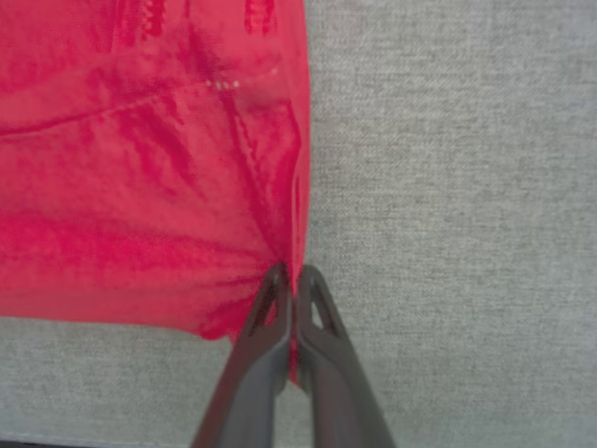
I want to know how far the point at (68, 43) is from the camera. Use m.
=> 0.103 m
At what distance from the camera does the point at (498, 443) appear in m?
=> 0.128 m
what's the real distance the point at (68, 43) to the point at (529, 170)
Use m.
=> 0.130 m
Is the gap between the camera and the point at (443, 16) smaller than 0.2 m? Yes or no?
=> yes
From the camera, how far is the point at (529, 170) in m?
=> 0.114 m
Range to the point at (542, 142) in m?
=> 0.113 m
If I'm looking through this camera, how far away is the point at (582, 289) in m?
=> 0.119 m
